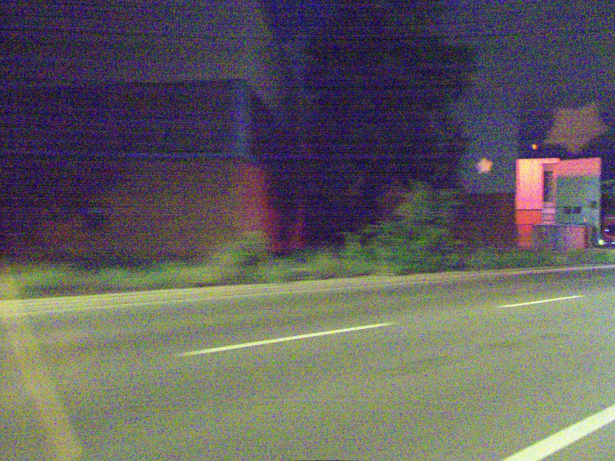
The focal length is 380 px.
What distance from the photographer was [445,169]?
21847 mm

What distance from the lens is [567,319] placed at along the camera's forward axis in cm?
619

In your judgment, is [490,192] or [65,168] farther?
[490,192]

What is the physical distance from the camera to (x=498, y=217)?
1087 inches

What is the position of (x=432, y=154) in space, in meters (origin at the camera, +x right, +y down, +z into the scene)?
(6.76, -3.93, 20.04)

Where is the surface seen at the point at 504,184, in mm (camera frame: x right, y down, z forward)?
(14712, -3322, 27454)

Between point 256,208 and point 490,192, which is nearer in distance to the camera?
point 256,208

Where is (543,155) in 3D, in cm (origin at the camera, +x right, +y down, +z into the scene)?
(2632, -800, 4076)

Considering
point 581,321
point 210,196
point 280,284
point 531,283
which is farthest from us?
point 210,196

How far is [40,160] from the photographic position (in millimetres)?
16321

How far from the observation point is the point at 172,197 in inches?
608

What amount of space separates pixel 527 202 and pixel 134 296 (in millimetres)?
43955

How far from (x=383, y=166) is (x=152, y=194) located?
11.8 m

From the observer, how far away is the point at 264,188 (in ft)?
61.1

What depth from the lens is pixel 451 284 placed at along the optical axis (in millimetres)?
9762

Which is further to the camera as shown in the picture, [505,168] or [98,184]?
[505,168]

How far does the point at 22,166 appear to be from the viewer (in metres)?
16.5

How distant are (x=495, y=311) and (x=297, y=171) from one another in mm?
24257

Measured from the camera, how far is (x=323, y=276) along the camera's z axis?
10.0 m

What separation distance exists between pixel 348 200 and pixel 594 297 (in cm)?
1317

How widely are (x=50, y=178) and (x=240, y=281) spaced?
12006 millimetres

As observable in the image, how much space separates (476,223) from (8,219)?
27612 millimetres

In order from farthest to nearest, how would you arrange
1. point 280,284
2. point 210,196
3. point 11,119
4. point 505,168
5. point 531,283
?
point 505,168
point 11,119
point 210,196
point 531,283
point 280,284
